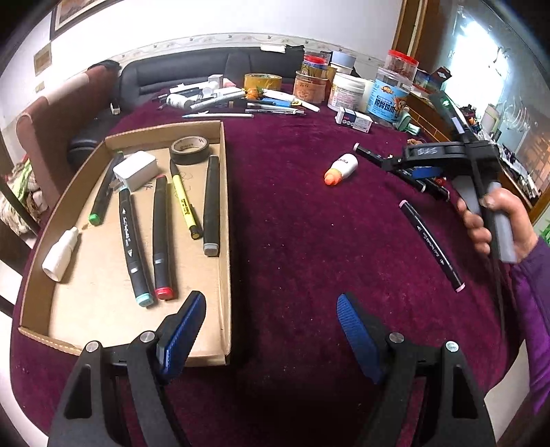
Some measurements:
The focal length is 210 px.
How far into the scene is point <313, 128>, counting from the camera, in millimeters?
It's about 368 millimeters away.

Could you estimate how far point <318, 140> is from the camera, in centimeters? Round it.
About 34 centimeters.

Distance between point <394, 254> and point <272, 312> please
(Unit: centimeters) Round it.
15 centimeters

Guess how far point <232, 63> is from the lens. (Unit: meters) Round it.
Maybe 1.03 meters.

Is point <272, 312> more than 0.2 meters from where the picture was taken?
no

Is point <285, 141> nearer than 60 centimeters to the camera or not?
yes

